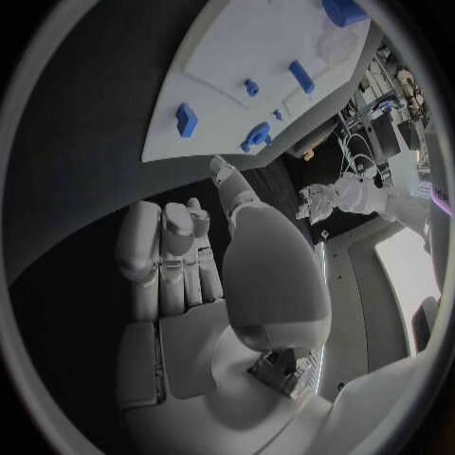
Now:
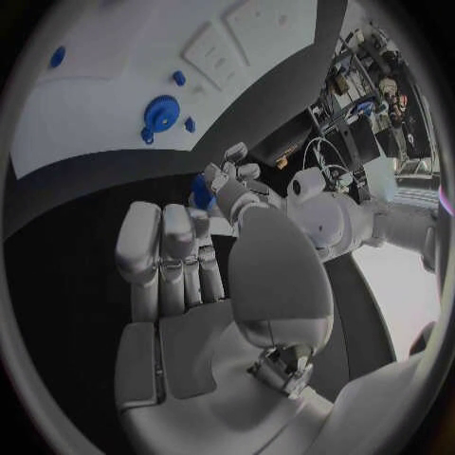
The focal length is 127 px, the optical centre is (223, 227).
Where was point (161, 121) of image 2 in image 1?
[260, 139]
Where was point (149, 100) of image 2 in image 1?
[256, 124]
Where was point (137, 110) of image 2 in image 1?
[248, 129]
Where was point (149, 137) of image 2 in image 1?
[248, 147]
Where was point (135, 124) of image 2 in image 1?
[242, 137]
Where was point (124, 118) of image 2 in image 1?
[239, 133]
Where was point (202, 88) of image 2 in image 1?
[282, 117]
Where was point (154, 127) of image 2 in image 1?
[255, 141]
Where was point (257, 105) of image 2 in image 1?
[305, 120]
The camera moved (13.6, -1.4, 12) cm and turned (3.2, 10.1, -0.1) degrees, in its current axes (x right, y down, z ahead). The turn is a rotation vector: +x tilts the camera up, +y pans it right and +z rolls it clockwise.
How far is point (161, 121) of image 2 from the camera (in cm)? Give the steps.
Match in image 1: (260, 139)
Lens distortion: too large to triangulate
Depth ≈ 16.0 cm
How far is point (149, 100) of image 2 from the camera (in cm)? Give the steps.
Match in image 1: (256, 124)
Lens distortion: too large to triangulate
Depth ≈ 13.1 cm
